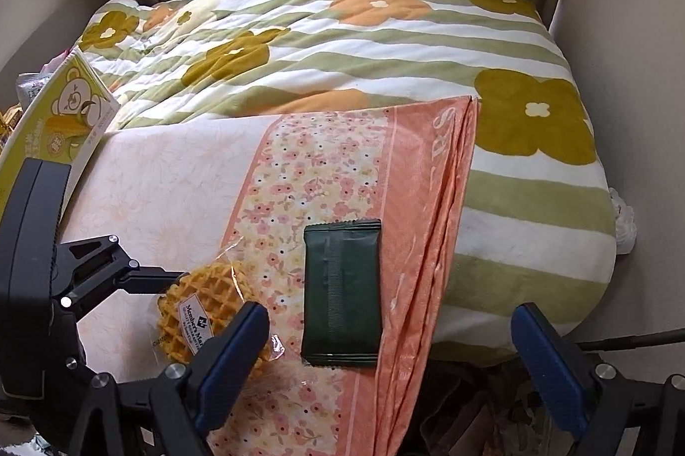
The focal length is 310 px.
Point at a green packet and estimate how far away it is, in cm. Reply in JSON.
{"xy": [342, 295], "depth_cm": 18.0}
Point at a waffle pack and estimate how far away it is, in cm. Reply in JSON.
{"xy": [202, 315], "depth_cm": 15.4}
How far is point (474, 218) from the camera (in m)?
0.41
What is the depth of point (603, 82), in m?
0.61
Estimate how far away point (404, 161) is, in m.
0.23
